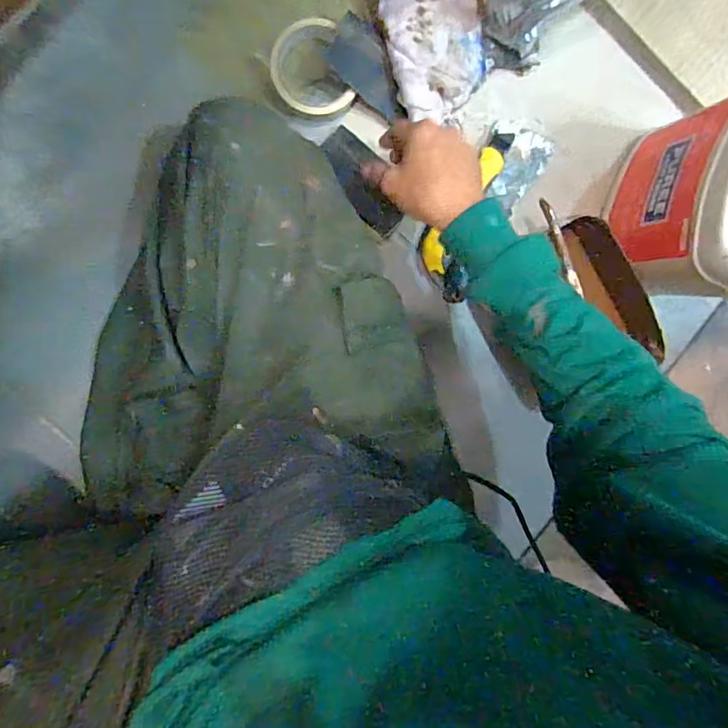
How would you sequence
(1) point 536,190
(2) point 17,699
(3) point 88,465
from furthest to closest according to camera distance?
(1) point 536,190 → (3) point 88,465 → (2) point 17,699

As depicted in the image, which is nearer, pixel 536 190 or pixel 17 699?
pixel 17 699

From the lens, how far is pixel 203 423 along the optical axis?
44.5 centimetres

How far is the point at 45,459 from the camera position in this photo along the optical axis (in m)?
0.55

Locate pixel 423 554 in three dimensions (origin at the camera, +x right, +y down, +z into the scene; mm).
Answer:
(41, 136, 392)

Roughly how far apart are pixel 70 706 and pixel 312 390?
0.891ft

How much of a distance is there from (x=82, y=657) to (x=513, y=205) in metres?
0.56

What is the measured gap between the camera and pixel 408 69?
498mm

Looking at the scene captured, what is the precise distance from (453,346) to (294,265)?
24.7 cm

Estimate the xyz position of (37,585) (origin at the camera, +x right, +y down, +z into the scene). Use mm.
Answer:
(-243, 163, 389)

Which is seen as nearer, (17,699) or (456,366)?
(17,699)

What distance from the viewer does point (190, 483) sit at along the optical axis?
0.43 meters

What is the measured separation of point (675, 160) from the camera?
0.48m

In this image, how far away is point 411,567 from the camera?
389mm

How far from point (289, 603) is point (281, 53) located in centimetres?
49.6

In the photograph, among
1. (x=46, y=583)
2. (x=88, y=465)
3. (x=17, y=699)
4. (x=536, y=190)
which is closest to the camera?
(x=17, y=699)

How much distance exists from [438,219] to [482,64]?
24.9 centimetres

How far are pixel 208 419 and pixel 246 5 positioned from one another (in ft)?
1.47

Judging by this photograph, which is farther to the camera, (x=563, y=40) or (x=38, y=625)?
(x=563, y=40)

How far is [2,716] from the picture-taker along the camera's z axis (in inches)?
13.64

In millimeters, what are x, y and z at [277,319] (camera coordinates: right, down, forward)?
(-73, -38, 420)

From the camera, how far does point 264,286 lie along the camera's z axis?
0.42 metres

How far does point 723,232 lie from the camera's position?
405mm
